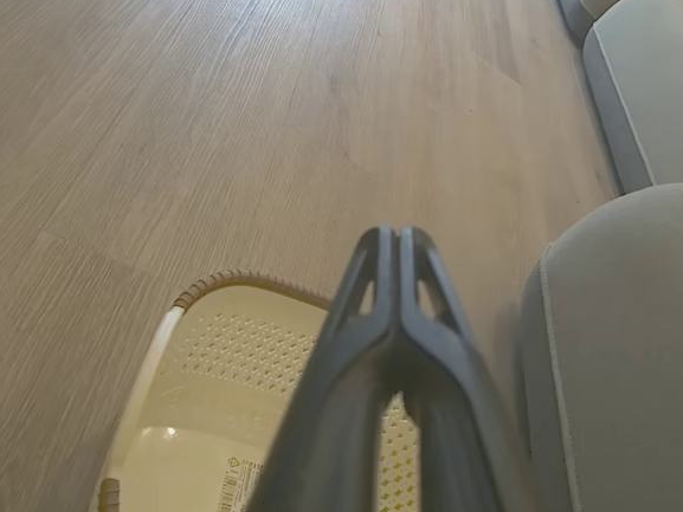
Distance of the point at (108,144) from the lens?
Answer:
65.2 centimeters
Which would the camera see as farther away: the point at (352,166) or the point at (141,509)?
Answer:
the point at (352,166)
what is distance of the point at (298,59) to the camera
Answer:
91.2 centimeters
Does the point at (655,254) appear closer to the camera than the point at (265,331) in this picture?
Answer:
nope
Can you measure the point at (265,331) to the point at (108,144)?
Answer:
29.7 centimeters
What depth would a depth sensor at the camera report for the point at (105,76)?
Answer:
69.6 centimeters
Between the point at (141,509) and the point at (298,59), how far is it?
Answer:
66.2 centimeters
